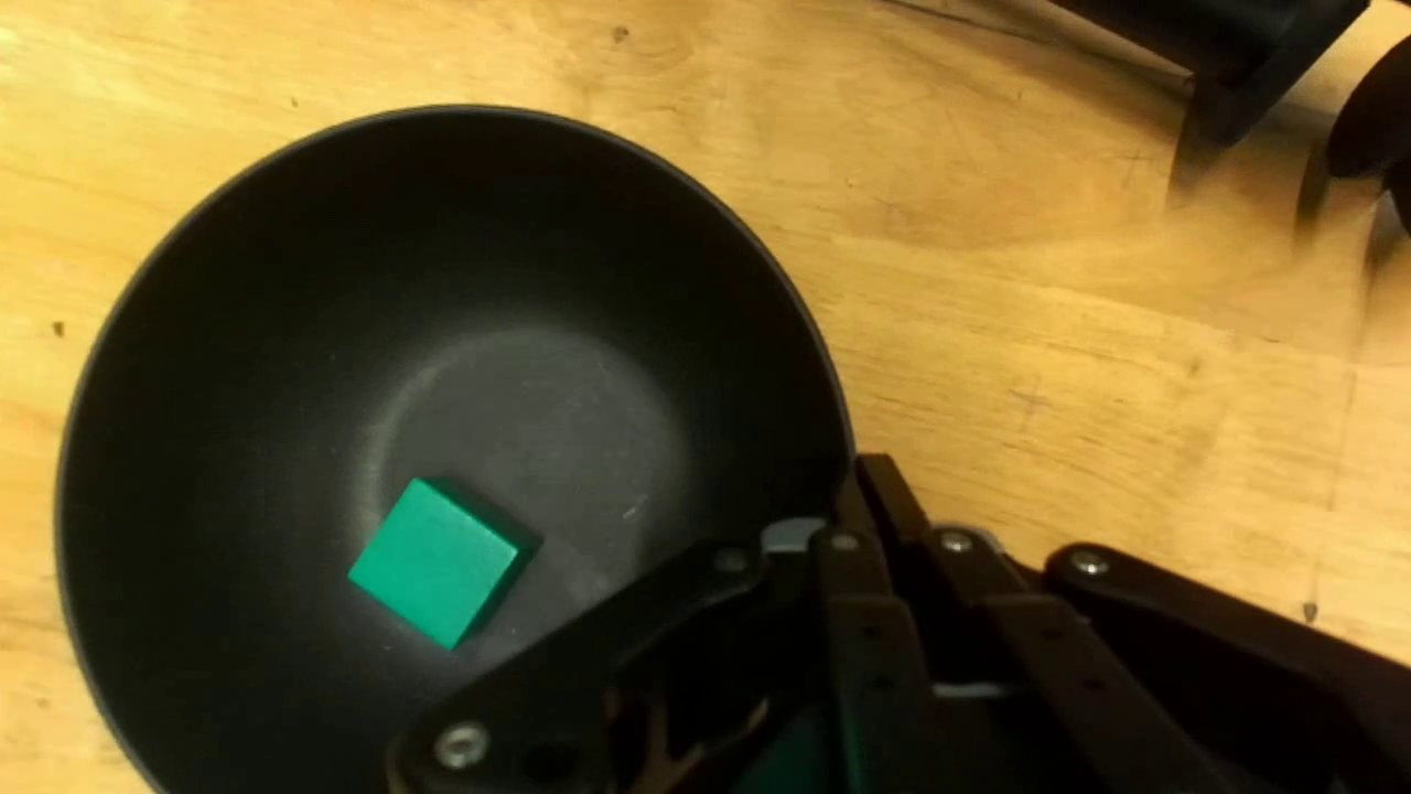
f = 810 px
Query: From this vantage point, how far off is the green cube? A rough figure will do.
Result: 8 in
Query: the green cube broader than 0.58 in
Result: yep
